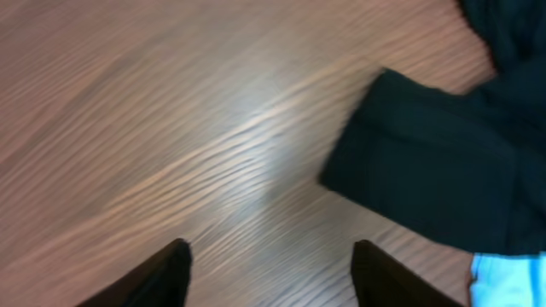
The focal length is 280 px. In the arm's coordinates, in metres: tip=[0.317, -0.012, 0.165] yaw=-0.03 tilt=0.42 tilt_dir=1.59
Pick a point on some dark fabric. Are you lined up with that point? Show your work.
Dark fabric: at (437, 161)
Going straight down, the gripper lands at: (275, 186)
Offset right in the image ≈ 0.150 m
Offset up in the image ≈ 0.026 m
Image right, in the arm's axes = (cos(yaw), sin(yaw)) = (cos(-0.03), sin(-0.03)) = (1.000, -0.030)
Image up, in the arm's axes = (-sin(yaw), cos(yaw)) = (0.030, 1.000)
Move = offset right · image right + offset up · image up = 0.150 · (1.000, -0.030) + 0.026 · (0.030, 1.000) = (0.151, 0.021) m
Goal = tip + move = (0.317, -0.012) + (0.151, 0.021) = (0.468, 0.009) m
Distance to move = √(0.151² + 0.021²) = 0.152 m
Lined up (within 0.02 m)? 0.152 ≥ 0.02, so no
